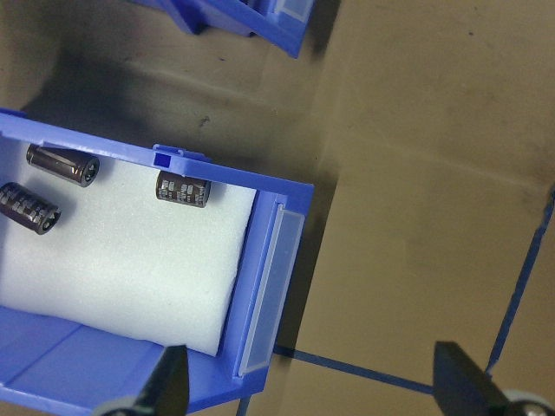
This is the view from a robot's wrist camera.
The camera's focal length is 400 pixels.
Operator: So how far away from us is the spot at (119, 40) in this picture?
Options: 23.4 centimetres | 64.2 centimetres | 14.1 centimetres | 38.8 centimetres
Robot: 38.8 centimetres
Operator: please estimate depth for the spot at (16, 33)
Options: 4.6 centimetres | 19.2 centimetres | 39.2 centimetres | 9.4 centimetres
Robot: 39.2 centimetres
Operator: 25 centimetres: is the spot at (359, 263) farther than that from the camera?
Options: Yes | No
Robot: Yes
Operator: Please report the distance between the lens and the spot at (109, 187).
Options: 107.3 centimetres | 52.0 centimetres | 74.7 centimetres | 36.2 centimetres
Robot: 36.2 centimetres
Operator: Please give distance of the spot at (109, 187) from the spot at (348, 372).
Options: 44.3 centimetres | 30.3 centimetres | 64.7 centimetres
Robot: 30.3 centimetres
